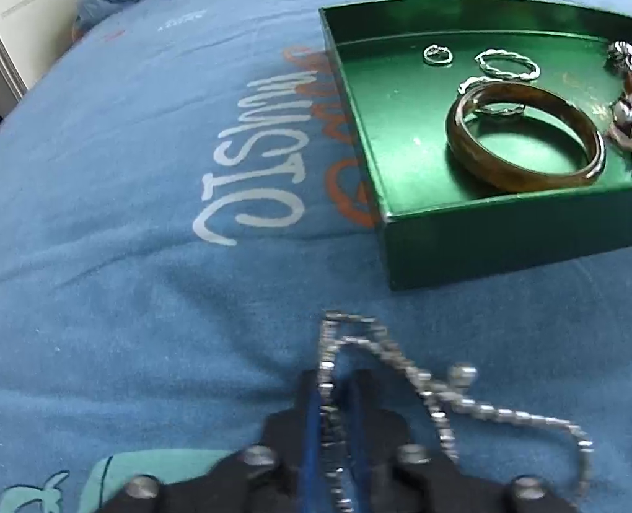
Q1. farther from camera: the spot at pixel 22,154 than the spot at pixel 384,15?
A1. Yes.

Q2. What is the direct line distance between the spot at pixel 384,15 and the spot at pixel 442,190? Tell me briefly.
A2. Estimated: 17.6 cm.

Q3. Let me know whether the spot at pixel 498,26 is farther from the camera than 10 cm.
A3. Yes.

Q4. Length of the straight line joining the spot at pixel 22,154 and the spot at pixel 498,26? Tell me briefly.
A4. 46.6 cm

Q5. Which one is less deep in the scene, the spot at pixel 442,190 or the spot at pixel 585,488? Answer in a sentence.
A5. The spot at pixel 585,488 is closest.

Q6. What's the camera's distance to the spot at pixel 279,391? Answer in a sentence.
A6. That's 11.1 cm.

